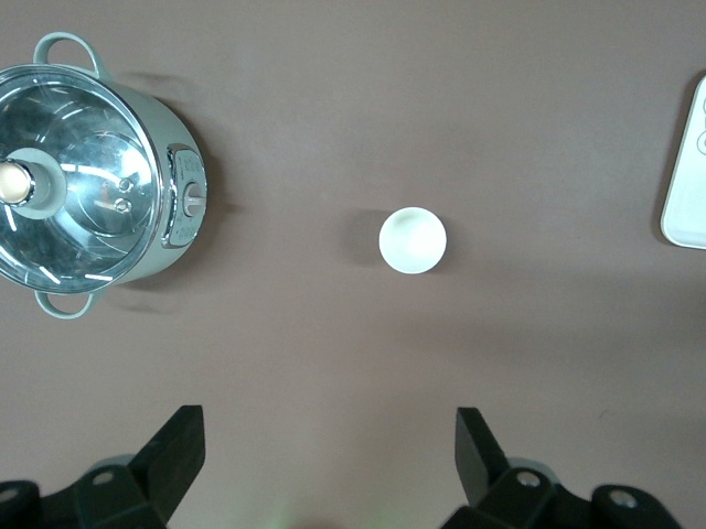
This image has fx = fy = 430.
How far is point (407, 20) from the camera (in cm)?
52.8
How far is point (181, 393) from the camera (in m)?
0.632
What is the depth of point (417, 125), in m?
0.548
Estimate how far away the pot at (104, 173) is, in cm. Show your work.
Physical size ≈ 25.0 cm
Opposite edges: (103, 64), (103, 292)
Size in pixels = 292 - 64 = 228 px
Distance = focal length × physical size / size in pixels = 430 × 25.0 / 228 = 47.1 cm
